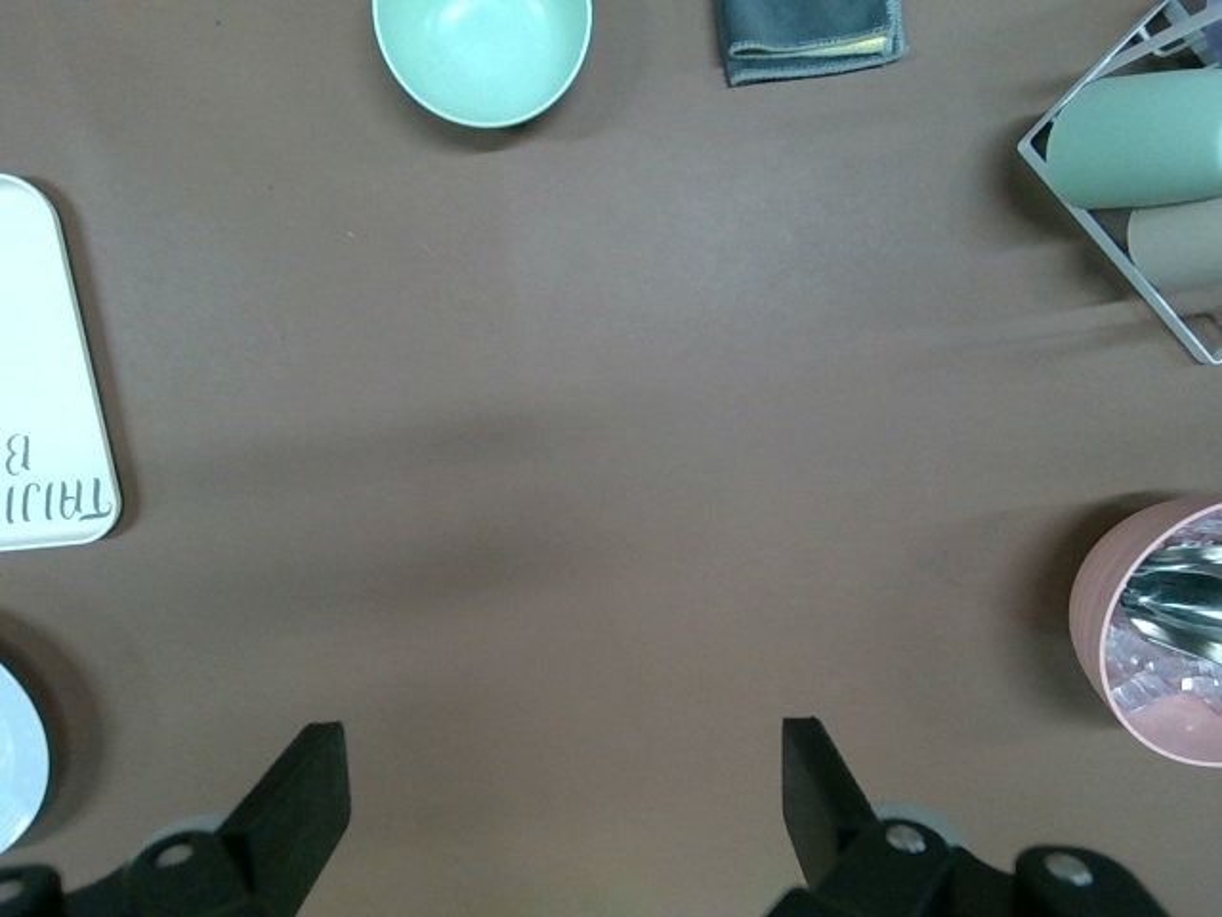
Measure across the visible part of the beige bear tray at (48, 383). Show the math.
Real span: about 23.6 cm
Edge pixels: (62, 224), (62, 545)
Span in the image = 545 - 224 = 321 px
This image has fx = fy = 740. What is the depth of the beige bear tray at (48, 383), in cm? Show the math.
Distance from the camera = focal length * real span / span in the image = 740 * 23.6 / 321 = 54.4 cm
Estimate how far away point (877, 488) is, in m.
0.57
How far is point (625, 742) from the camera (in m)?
0.60
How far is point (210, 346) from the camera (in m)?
0.54
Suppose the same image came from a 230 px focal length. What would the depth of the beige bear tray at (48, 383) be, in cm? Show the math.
Distance from the camera = focal length * real span / span in the image = 230 * 23.6 / 321 = 16.9 cm
